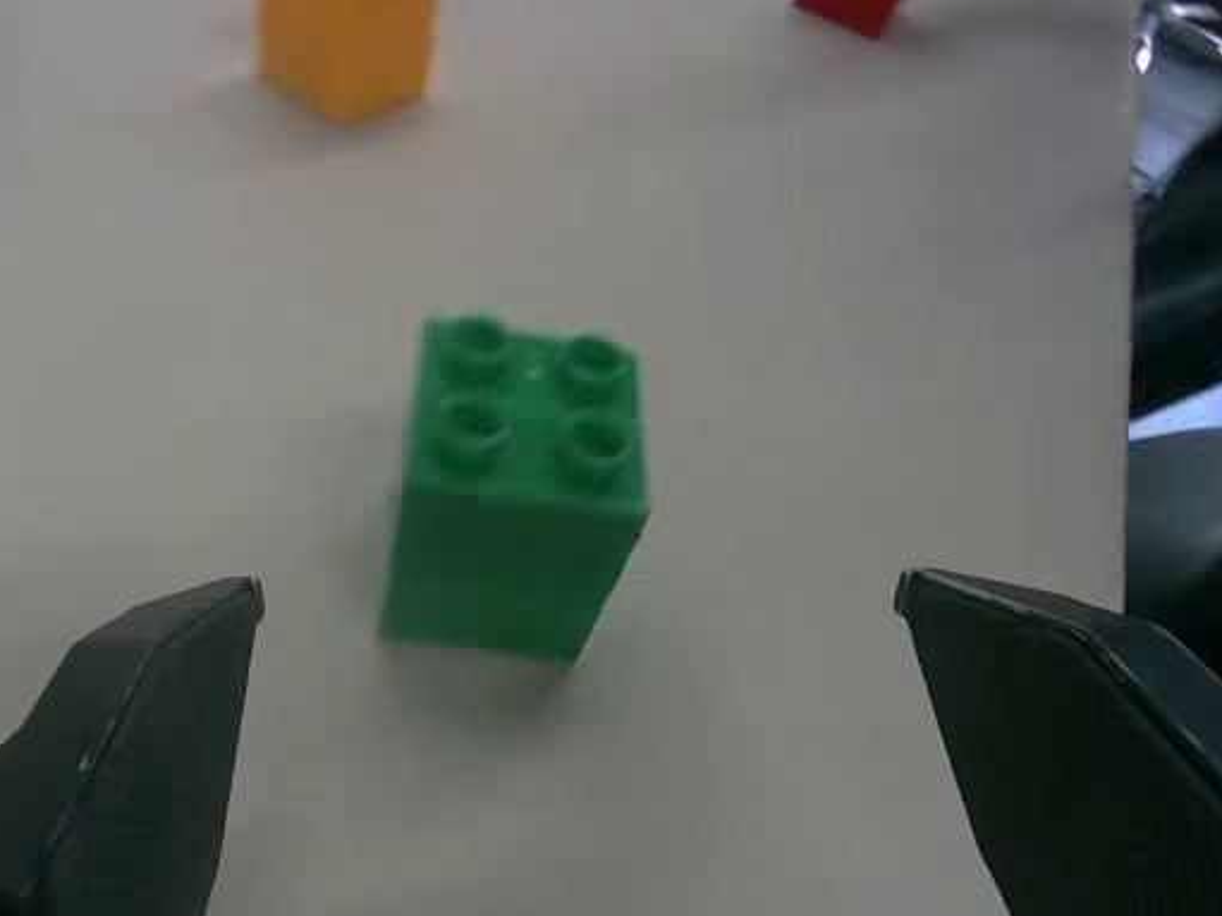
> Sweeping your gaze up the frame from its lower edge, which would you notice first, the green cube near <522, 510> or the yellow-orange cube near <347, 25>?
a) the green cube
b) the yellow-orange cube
a)
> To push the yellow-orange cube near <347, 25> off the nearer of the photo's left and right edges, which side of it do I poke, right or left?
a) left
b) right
b)
